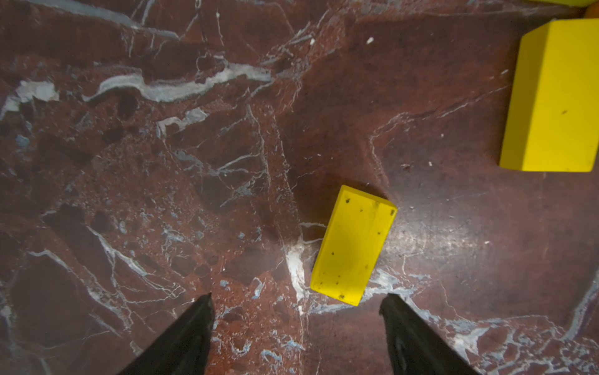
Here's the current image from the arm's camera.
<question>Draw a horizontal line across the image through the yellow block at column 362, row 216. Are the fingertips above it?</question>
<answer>no</answer>
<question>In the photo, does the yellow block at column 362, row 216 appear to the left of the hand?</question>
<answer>no</answer>
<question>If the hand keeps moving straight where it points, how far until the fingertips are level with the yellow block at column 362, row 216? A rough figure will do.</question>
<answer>approx. 3 centimetres</answer>
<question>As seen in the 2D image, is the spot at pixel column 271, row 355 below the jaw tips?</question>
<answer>yes</answer>
